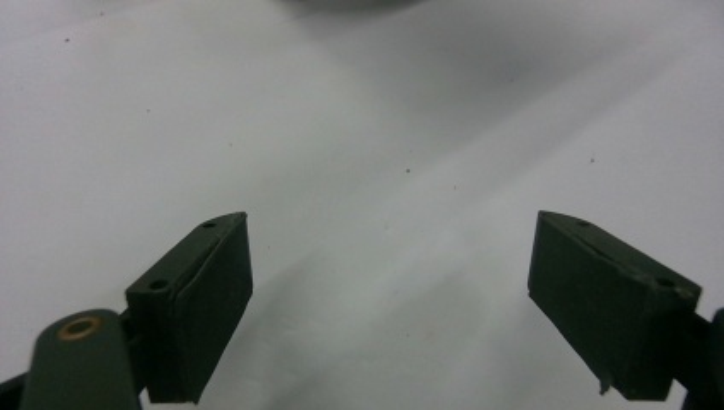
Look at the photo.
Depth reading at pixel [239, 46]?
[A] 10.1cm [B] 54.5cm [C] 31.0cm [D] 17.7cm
[D]

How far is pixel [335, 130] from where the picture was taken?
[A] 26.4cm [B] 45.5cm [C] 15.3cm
[C]

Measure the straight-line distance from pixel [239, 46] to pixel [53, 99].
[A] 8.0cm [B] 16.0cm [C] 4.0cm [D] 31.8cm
[A]

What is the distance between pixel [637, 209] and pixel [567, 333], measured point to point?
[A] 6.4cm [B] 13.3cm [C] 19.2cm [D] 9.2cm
[D]

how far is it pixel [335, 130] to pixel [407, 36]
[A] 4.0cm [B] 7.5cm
[B]

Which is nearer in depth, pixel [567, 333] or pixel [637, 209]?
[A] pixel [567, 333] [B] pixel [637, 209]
[A]

